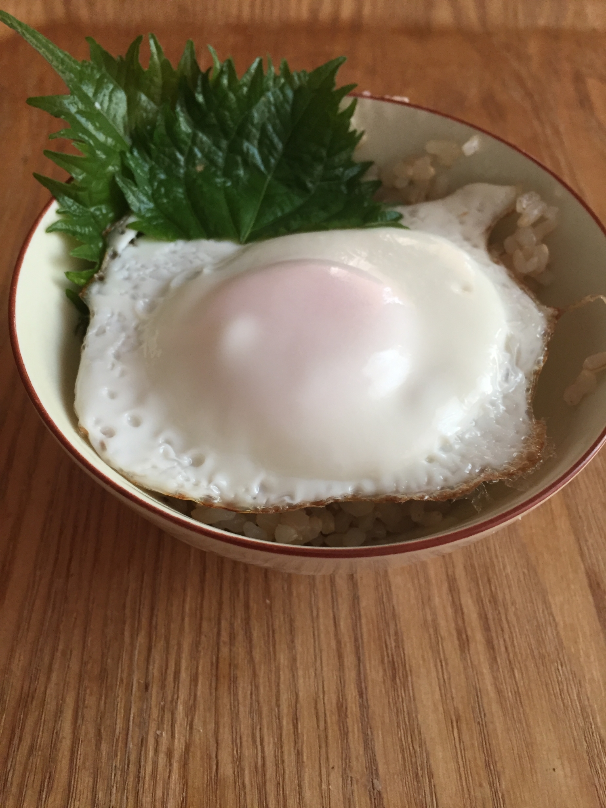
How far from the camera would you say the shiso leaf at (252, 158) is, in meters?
0.213 m
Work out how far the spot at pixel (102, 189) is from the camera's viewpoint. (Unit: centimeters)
19.9 cm
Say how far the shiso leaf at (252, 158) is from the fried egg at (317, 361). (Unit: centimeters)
6.8 cm
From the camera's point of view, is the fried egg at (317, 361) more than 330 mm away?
no
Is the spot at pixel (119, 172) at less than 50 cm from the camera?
yes
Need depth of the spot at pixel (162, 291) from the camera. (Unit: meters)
0.195 m
